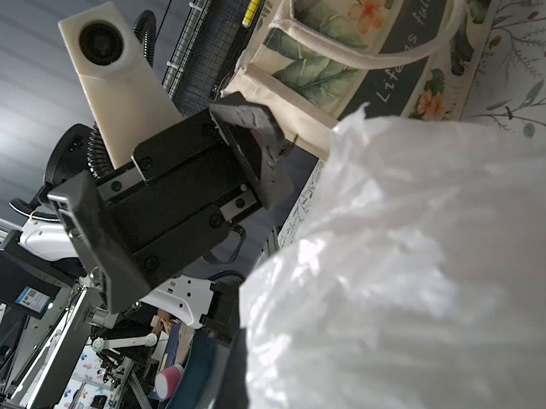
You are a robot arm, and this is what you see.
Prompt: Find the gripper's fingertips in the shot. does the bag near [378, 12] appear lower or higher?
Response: Higher.

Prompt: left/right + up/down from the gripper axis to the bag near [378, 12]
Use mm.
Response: Right 123 mm, up 59 mm.

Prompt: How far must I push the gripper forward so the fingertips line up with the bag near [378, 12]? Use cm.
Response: ~29.0 cm.

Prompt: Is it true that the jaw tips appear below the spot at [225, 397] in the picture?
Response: No.

